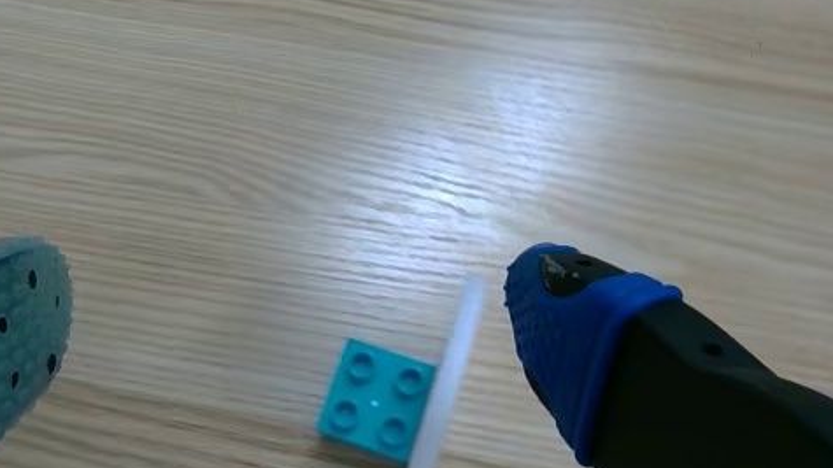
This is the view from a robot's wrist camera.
Looking at the pink-and-blue block, how wide is it, in mm? Tell me briefly.
Answer: Approximately 31 mm.
How far into the scene is the pink-and-blue block, counting from the camera, in mm? Tell me briefly.
Answer: Somewhere near 223 mm.
